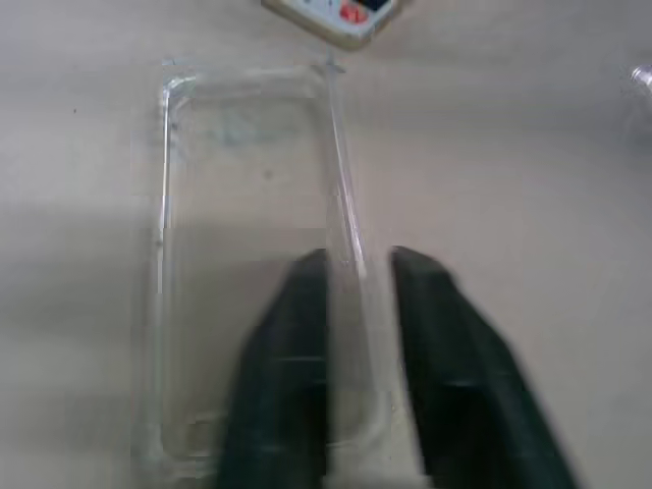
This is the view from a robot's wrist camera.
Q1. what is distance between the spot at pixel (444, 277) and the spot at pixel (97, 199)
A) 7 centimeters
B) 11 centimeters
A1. B

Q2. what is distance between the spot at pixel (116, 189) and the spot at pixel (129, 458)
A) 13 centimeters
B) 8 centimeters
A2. B

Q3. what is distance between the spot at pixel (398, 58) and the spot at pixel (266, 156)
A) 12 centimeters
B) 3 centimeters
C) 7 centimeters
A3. C

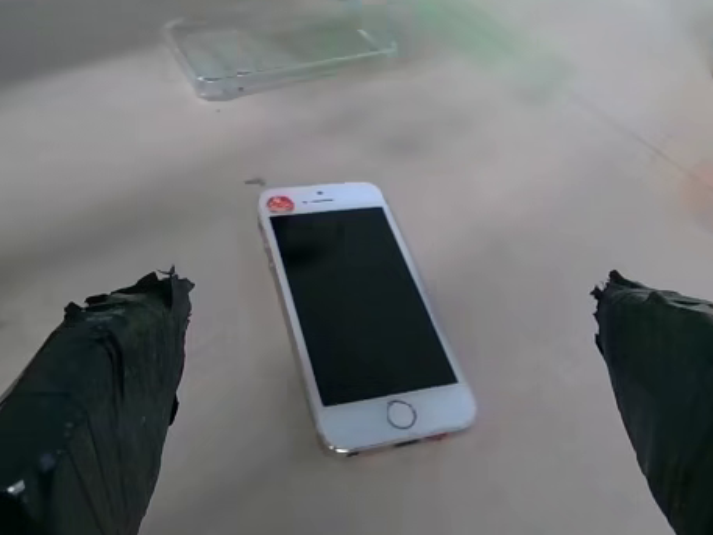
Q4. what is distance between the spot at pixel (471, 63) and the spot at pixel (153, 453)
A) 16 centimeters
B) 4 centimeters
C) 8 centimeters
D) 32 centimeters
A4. D

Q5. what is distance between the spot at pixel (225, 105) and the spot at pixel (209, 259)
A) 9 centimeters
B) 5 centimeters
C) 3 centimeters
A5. A

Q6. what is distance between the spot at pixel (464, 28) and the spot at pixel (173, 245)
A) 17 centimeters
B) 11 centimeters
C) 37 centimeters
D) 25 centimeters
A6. D

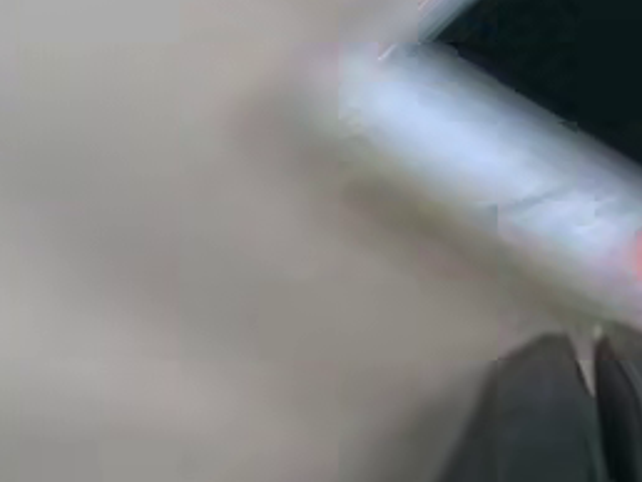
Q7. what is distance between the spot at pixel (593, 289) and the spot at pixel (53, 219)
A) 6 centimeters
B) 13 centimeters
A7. A

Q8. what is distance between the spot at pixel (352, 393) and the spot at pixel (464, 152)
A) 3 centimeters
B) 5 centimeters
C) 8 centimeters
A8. A

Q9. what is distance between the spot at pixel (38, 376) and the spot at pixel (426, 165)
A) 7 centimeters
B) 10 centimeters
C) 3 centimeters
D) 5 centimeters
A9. D

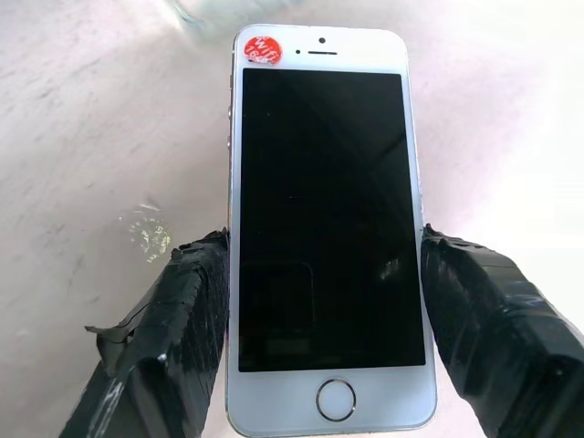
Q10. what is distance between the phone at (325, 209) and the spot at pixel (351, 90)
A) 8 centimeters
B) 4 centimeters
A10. B

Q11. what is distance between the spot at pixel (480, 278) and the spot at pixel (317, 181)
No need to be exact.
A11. 5 centimeters

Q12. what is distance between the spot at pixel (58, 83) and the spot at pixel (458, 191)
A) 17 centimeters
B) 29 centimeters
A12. A

